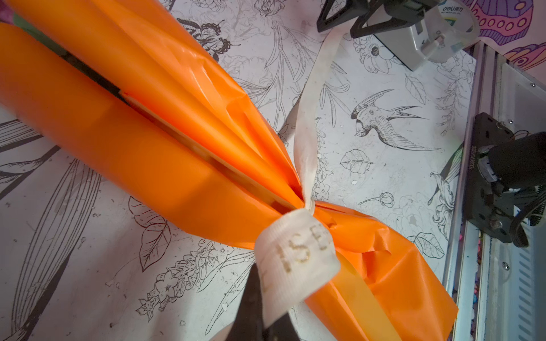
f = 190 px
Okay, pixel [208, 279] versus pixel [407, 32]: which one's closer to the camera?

pixel [208, 279]

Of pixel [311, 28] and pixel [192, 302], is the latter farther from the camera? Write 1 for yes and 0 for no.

0

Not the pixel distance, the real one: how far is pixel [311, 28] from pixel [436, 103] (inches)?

9.7

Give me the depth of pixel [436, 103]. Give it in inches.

13.0

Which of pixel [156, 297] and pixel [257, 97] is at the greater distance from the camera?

pixel [257, 97]

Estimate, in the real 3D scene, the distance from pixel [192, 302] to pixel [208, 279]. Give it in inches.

0.8

